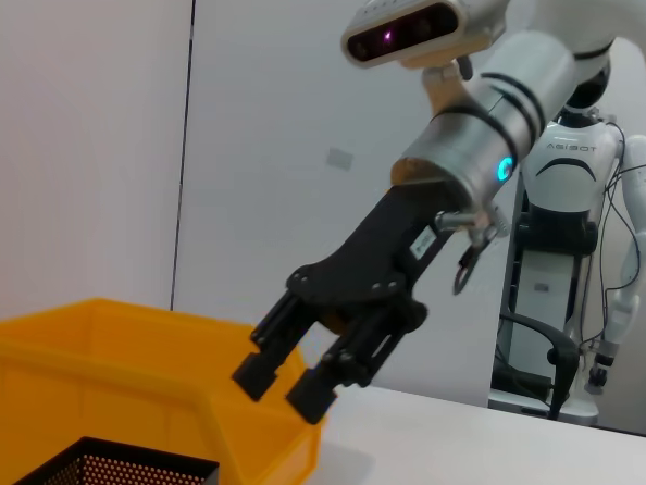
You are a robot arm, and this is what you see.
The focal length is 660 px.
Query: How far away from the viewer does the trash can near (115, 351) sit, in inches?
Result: 21.4 inches
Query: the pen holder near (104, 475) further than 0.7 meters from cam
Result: no
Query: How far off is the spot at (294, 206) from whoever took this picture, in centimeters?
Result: 80.0 centimeters
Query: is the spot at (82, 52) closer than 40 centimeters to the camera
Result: no
